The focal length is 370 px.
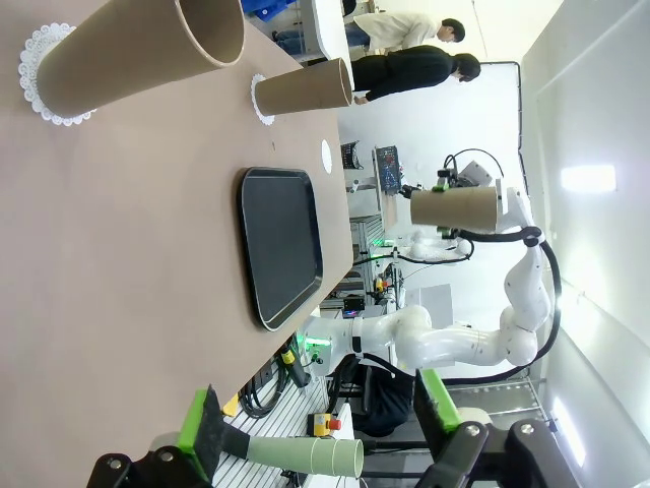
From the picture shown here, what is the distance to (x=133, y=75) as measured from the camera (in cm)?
19.3

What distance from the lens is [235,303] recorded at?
0.49 meters

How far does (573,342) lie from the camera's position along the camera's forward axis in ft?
9.43

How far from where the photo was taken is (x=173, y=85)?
0.38m

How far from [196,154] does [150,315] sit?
8.18 inches

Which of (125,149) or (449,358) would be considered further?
(449,358)

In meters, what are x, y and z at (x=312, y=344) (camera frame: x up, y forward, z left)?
(-0.283, 1.075, 0.036)

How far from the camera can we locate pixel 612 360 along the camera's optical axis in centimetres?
210.7

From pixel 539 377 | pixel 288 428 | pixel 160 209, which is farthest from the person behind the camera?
pixel 539 377

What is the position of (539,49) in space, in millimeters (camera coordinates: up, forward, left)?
(2050, 2923, -2214)

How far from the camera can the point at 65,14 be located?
0.22 metres

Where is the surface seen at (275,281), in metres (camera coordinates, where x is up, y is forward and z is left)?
(-0.054, 0.620, 0.082)

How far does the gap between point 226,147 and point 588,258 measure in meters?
3.21

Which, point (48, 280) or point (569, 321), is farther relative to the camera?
point (569, 321)

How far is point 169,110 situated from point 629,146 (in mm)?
2694

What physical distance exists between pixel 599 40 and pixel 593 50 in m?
0.15

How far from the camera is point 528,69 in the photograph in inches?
131.02

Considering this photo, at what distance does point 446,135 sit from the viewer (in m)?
3.64

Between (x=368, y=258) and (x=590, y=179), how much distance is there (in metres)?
2.00

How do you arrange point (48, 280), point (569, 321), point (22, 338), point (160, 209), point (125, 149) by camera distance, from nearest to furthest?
1. point (22, 338)
2. point (48, 280)
3. point (125, 149)
4. point (160, 209)
5. point (569, 321)

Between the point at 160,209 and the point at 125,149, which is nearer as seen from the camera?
the point at 125,149

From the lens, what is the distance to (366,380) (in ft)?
10.08

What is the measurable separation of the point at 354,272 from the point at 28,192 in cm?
249.7
